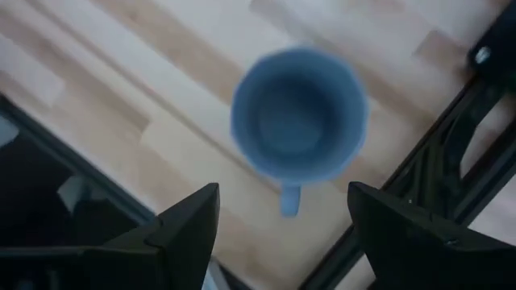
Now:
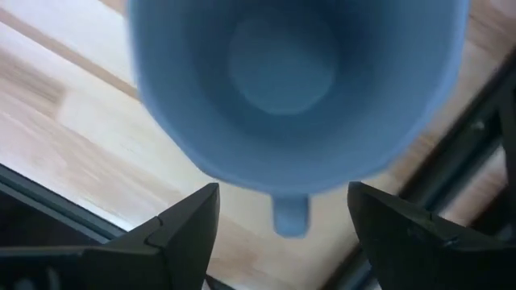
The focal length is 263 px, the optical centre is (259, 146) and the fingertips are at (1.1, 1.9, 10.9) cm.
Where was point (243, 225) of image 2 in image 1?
[248, 224]
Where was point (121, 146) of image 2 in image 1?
[179, 162]
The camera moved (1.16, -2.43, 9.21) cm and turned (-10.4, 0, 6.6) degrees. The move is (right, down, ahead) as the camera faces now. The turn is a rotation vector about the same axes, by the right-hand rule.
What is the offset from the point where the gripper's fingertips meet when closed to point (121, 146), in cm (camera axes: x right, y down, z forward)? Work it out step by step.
In image 1: (179, 162)
Lens distortion: small
Corrected for the turn = (179, 162) rotated by (10.4, 0, -6.6) degrees = (178, 123)
Shift in x = 178 - 121 = 57 px
Pixels from centre = 178 - 259 = -81 px
Depth = (focal length · move right - pixels from centre · move ahead) / shift = (263 · 1.16 - (-81) · 9.21) / 57 = (305.08 - (-746.01)) / 57 = 1051.09 / 57 = 18.4 cm
Right of the camera = (x - centre x) · depth / focal length = (121 - 259) · 18.4 / 263 = -9.7 cm
Down from the camera = (y - centre y) · depth / focal length = (146 - 146) · 18.4 / 263 = 0.0 cm
Offset = (right, down, depth) - fingertips = (-9.7, 0.0, 18.4) - (1.1, 1.9, 10.9) = (-10.8, -1.9, 7.5) cm
Between the fingers? no
